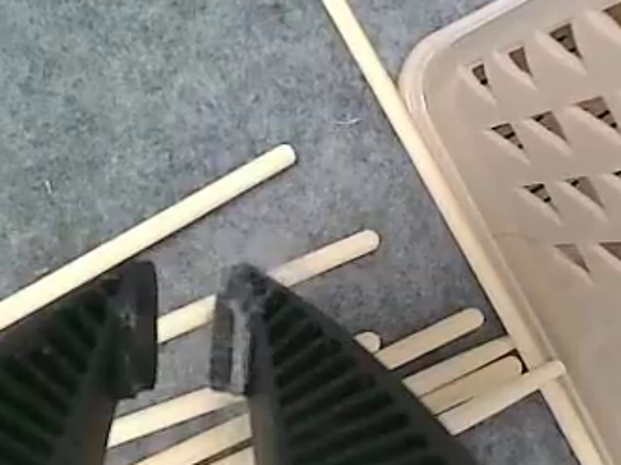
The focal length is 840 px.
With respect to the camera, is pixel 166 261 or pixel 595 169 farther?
pixel 166 261

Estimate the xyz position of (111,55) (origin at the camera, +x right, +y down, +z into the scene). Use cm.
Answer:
(-4.9, -4.3, 20.1)

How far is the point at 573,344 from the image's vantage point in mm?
221

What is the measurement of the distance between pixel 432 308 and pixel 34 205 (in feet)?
0.345

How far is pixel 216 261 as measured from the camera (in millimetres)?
208

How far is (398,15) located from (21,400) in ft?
0.535

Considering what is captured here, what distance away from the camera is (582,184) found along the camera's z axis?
0.608 feet

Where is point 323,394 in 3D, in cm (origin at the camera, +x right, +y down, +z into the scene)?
(0.1, 2.0, 10.6)

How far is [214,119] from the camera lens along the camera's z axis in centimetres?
21.0

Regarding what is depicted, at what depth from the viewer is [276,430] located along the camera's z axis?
0.334 feet

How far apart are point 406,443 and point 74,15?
14.2 centimetres

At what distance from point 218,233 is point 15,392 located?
111 millimetres

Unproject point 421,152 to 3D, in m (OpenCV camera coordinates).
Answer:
(0.029, -0.021, 0.224)

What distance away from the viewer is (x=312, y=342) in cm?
12.1

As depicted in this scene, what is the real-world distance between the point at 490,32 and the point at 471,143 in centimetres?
2.8

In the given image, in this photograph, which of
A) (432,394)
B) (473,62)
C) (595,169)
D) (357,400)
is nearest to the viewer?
(357,400)

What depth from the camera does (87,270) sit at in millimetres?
193

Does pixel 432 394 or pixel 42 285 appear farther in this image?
pixel 432 394

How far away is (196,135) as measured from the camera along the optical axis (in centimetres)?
20.8

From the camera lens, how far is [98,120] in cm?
19.9

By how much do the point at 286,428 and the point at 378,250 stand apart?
12.5 centimetres

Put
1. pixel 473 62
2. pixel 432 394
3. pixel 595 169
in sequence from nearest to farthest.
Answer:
pixel 595 169
pixel 473 62
pixel 432 394

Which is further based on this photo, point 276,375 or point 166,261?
point 166,261
